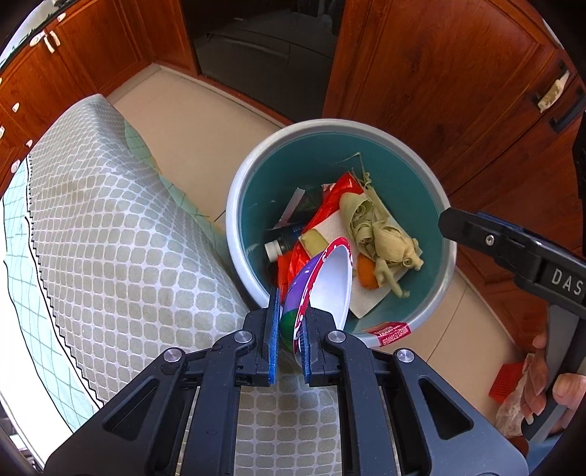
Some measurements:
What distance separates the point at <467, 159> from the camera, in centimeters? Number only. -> 30.4
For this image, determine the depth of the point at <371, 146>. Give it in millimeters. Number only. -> 240
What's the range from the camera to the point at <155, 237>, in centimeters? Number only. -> 12.4
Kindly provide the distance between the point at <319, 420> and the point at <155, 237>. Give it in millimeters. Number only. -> 148
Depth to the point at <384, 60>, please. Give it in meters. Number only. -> 0.277
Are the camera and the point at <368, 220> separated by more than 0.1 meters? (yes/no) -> yes
